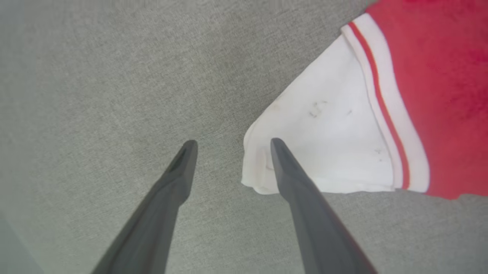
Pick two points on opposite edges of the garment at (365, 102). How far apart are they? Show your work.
Real size ≈ 12.7 cm
Edge pixels: (365, 13), (365, 190)
Size in pixels = 190 - 13 = 177 px
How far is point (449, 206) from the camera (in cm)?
13.7
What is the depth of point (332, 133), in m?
0.136
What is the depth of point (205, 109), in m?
0.143
